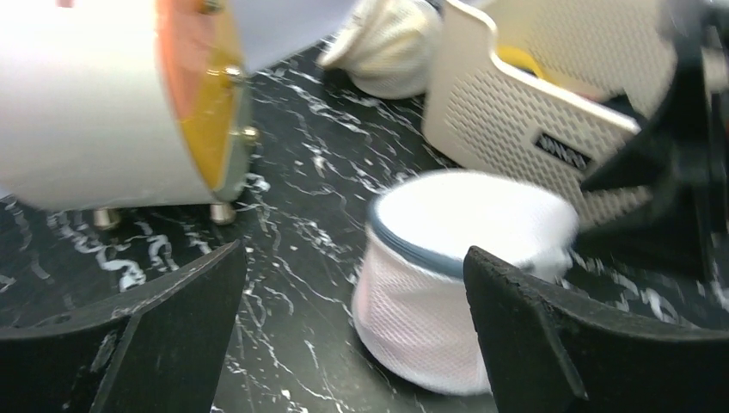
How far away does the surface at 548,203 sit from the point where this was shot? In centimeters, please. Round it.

~27 centimetres

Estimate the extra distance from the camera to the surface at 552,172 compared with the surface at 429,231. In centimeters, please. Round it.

~12 centimetres

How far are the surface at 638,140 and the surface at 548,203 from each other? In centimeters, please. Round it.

~7 centimetres

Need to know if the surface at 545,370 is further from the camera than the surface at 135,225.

No

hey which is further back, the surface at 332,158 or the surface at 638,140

The surface at 332,158

